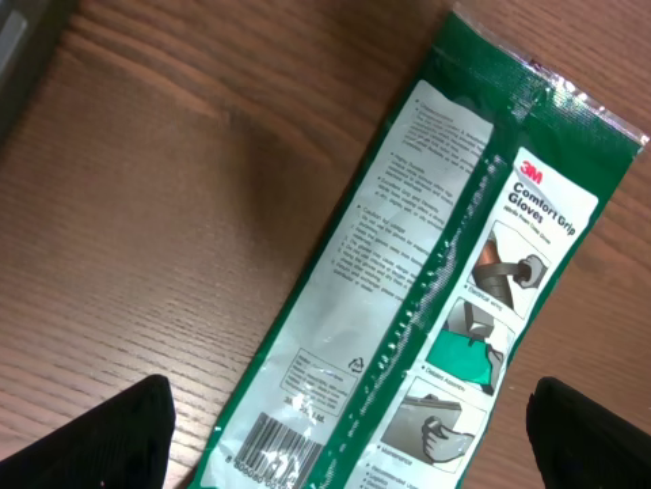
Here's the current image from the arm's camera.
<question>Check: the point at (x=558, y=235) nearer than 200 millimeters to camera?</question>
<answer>no</answer>
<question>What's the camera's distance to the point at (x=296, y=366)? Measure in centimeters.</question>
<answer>22.4 centimeters</answer>
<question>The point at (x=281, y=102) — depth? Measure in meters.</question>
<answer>0.238 meters</answer>
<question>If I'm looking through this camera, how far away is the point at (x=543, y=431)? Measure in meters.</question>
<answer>0.087 meters</answer>
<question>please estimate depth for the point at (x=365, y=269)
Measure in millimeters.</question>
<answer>227 millimeters</answer>
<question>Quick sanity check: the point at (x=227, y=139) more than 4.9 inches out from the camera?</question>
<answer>yes</answer>
